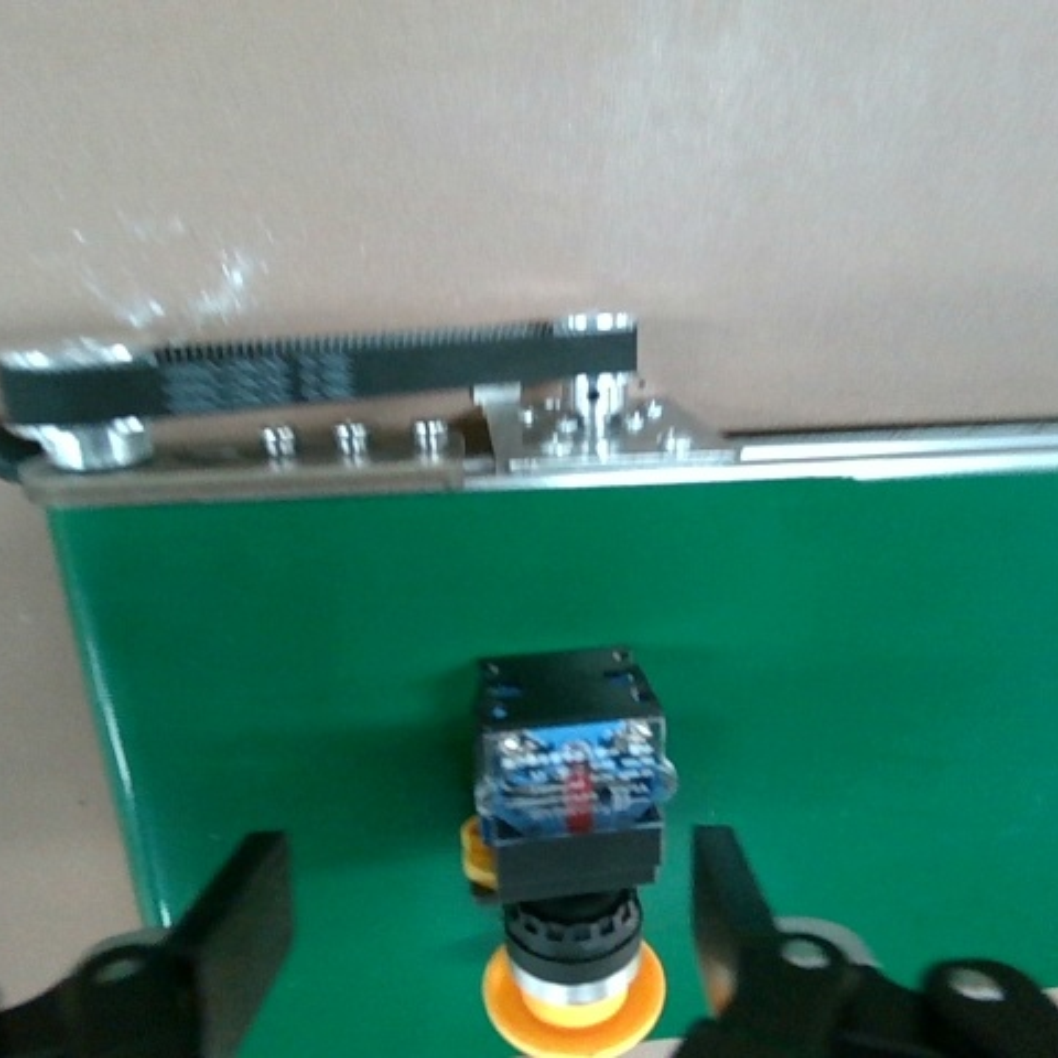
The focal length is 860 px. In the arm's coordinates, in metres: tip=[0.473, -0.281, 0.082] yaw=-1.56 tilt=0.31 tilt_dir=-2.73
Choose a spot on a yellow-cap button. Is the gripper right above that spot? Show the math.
Yellow-cap button: at (574, 774)
Spot straight below the gripper: (493, 861)
Offset right in the picture ≈ 0.014 m
Offset up in the picture ≈ 0.022 m
Picture right, in the arm's axes = (cos(yaw), sin(yaw)) = (cos(-1.56), sin(-1.56)) = (0.011, -1.000)
Picture up, in the arm's axes = (-sin(yaw), cos(yaw)) = (1.000, 0.011)
Move = offset right × picture right + offset up × picture up = 0.014 × (0.011, -1.000) + 0.022 × (1.000, 0.011) = (0.022, -0.014) m
Goal = tip + move = (0.473, -0.281) + (0.022, -0.014) = (0.495, -0.295) m
Distance to move = √(0.022² + (-0.014)²) = 0.026 m
Lined up (within 0.02 m)? 0.026 ≥ 0.02, so no
